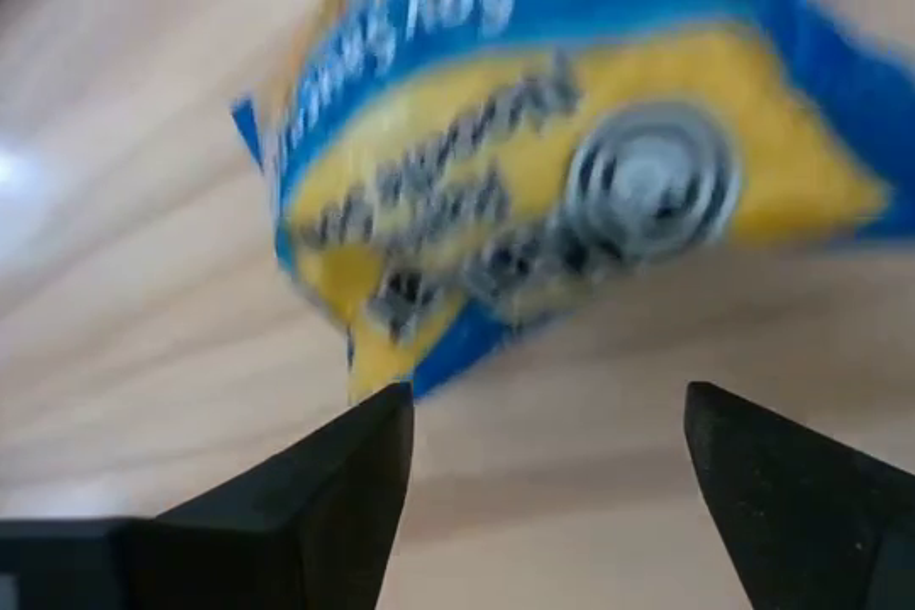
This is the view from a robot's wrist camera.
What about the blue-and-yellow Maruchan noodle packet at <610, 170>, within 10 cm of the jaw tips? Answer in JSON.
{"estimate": true}

